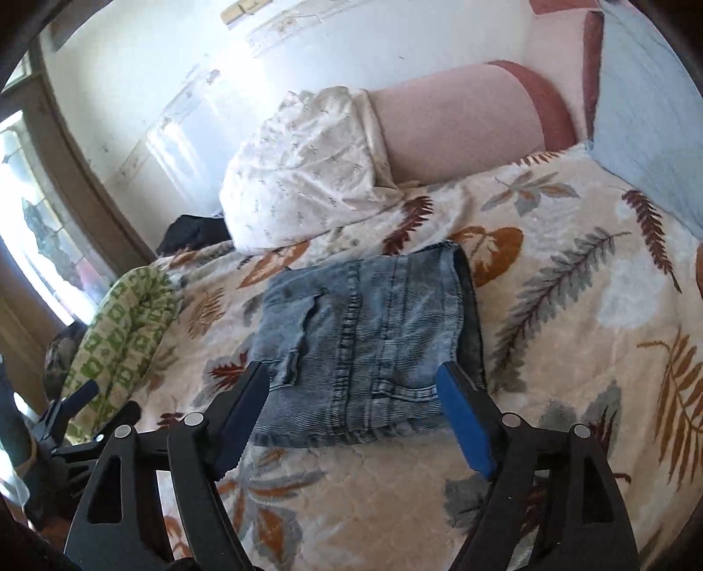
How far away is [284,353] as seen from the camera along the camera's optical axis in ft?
0.808

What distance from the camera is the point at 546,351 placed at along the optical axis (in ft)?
0.598

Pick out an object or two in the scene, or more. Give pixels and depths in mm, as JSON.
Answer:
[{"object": "pants", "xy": [364, 347], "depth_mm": 226}]

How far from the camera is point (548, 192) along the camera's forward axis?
12.14 inches

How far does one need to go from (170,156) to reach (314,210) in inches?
33.22

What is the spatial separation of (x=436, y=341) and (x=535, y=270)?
150 mm

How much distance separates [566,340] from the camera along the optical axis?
176mm

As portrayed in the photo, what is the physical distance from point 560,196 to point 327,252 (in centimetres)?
39.0

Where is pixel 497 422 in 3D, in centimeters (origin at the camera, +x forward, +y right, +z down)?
(7.1, 4.8, 4.2)

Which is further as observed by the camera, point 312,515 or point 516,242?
point 516,242

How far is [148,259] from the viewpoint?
1.076 m

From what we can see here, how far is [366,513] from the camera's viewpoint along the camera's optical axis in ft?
0.503

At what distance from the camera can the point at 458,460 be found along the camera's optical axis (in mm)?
157

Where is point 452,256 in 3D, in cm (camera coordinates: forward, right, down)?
(24.7, 9.9, -3.5)

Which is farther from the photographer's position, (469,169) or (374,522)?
(469,169)

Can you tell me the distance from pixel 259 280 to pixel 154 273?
315 millimetres

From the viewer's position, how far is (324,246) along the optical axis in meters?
0.466

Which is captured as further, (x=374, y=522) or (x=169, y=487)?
(x=169, y=487)
